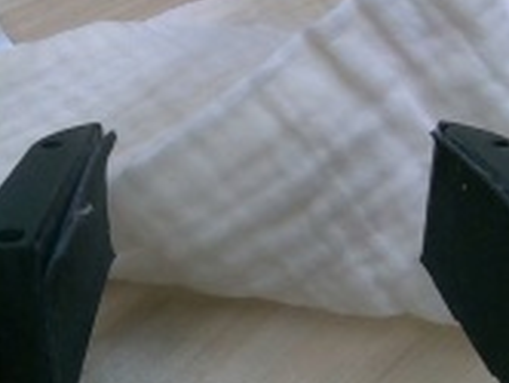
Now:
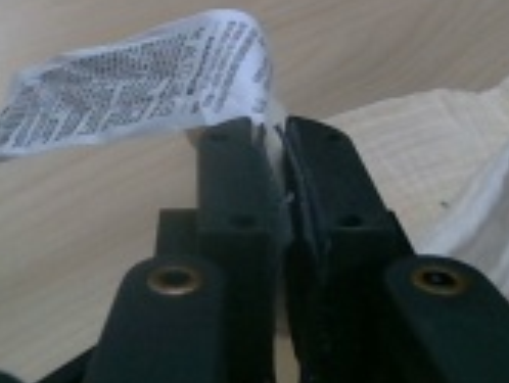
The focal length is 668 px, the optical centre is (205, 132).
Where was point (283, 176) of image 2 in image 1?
on the gripper
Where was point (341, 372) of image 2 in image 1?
on the gripper
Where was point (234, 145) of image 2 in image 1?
on the gripper
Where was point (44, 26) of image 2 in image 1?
out of view
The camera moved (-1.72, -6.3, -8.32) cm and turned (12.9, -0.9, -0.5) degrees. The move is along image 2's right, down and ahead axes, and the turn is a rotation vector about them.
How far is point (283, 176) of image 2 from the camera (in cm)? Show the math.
In image 1: it moves with the camera, so can't triangulate
Estimated depth ≈ 9.9 cm
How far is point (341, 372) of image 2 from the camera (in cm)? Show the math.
In image 1: it moves with the camera, so can't triangulate
Estimated depth ≈ 8.1 cm
